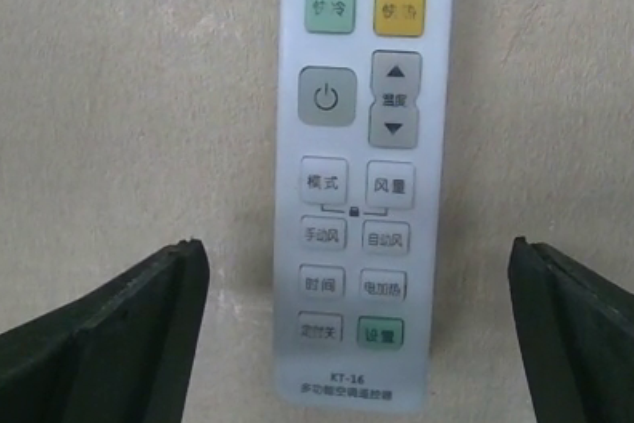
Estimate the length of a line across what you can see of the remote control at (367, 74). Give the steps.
True size ≈ 3.5 cm
Edges: (277, 71), (447, 77)
Size in pixels = sqrt((447 - 277)^2 + (77 - 71)^2) = 170 px
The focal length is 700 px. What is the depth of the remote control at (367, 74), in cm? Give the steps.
Distance = focal length * true size / size in pixels = 700 * 3.5 / 170 = 14.4 cm
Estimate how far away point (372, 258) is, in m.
0.150
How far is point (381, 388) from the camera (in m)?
0.155
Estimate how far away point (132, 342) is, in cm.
10.6
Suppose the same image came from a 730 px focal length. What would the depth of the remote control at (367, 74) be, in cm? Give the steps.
Distance = focal length * true size / size in pixels = 730 * 3.5 / 170 = 15.0 cm
